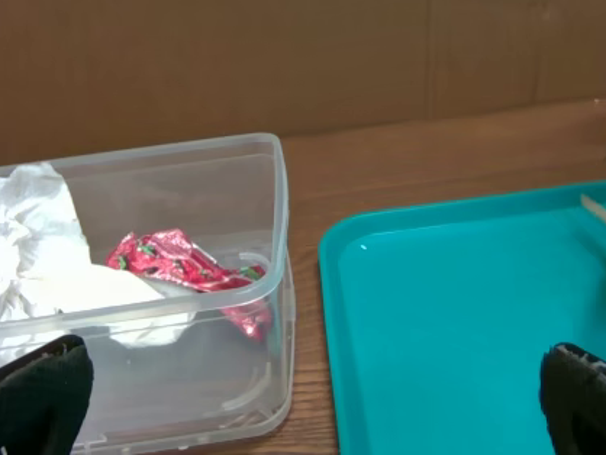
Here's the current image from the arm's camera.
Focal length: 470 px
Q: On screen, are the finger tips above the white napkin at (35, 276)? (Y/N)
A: N
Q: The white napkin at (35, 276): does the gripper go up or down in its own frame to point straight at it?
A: down
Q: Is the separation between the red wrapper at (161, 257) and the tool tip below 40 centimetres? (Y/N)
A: Y
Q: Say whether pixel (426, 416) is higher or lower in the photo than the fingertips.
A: lower
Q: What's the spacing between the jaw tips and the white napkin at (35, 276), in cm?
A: 29.5
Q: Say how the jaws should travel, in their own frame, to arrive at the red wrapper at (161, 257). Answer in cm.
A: 11.6 to the left, 12.2 down, 22.2 forward
